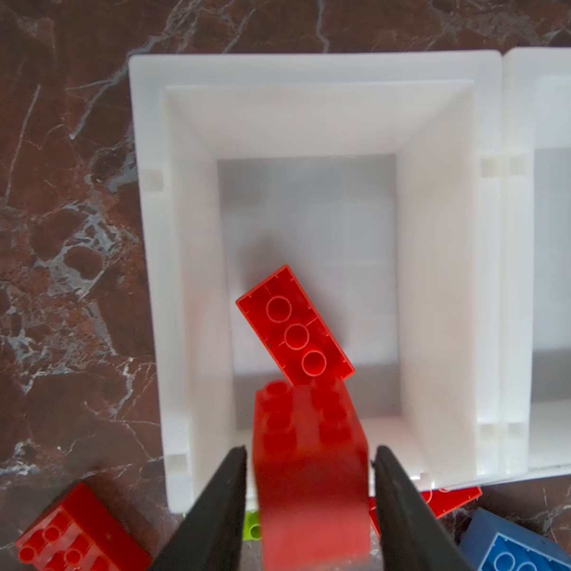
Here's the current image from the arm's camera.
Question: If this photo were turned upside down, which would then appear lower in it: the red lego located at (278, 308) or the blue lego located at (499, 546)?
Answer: the red lego

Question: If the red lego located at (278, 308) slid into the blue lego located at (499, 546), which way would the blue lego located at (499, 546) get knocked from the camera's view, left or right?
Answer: right

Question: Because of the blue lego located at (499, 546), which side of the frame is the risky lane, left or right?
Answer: right

